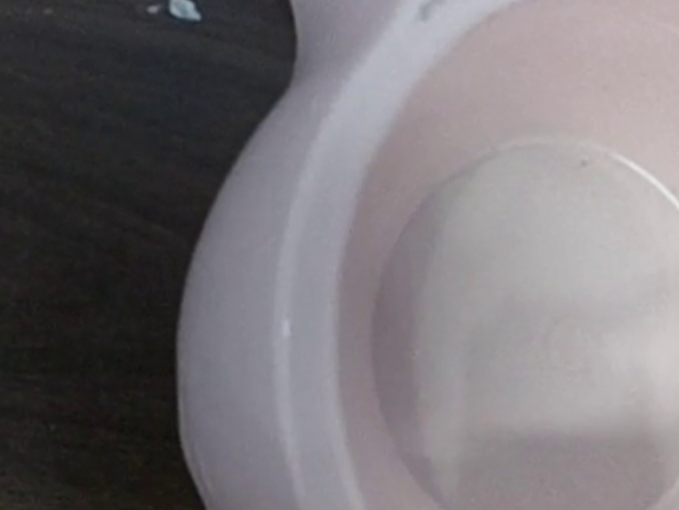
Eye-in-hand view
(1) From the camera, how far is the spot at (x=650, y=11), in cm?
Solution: roughly 10.5 cm
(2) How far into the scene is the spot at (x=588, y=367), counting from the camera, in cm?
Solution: roughly 13.6 cm
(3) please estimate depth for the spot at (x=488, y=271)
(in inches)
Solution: roughly 5.3 in
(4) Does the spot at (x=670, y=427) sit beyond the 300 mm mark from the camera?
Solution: nope
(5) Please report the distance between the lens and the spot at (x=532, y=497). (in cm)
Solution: roughly 13.0 cm
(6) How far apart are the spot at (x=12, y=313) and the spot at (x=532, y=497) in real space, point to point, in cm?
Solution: roughly 11.2 cm
